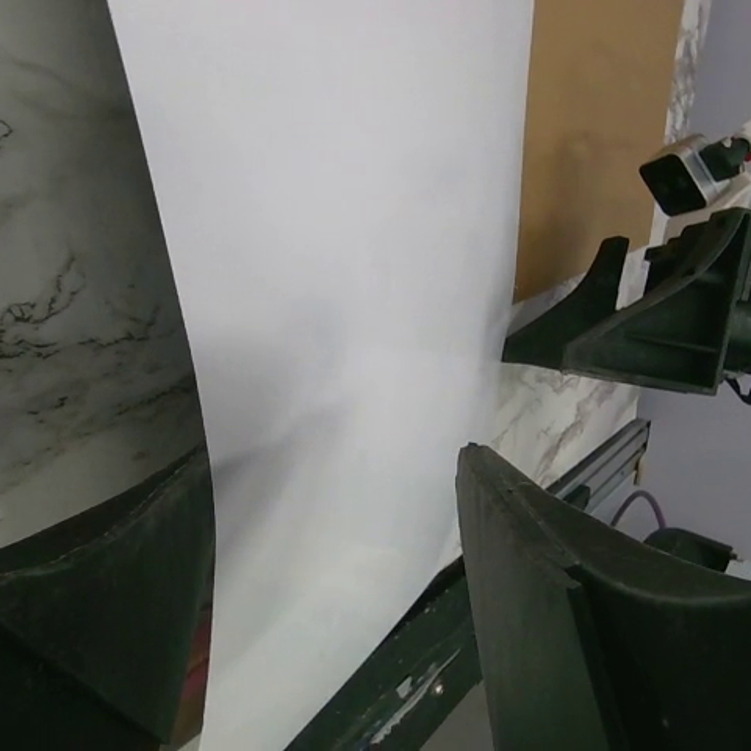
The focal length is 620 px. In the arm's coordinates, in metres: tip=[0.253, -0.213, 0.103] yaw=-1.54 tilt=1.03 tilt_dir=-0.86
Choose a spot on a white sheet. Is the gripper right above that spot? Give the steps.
White sheet: pixel (332, 141)
Where the gripper would land: (136, 390)
Offset right in the picture: about 0.075 m
Offset up in the picture: about 0.080 m
Picture right, in the arm's axes = (cos(yaw), sin(yaw)) = (cos(-1.54), sin(-1.54)) = (0.031, -1.000)
Picture up, in the arm's axes = (-sin(yaw), cos(yaw)) = (1.000, 0.031)
Move = offset right * picture right + offset up * picture up = 0.075 * (0.031, -1.000) + 0.080 * (1.000, 0.031) = (0.082, -0.073) m
Goal = tip + move = (0.253, -0.213) + (0.082, -0.073) = (0.335, -0.286) m
Distance to move = sqrt(0.082^2 + (-0.073)^2) = 0.110 m
Lined up (within 0.02 m)? 0.110 >= 0.02, so no
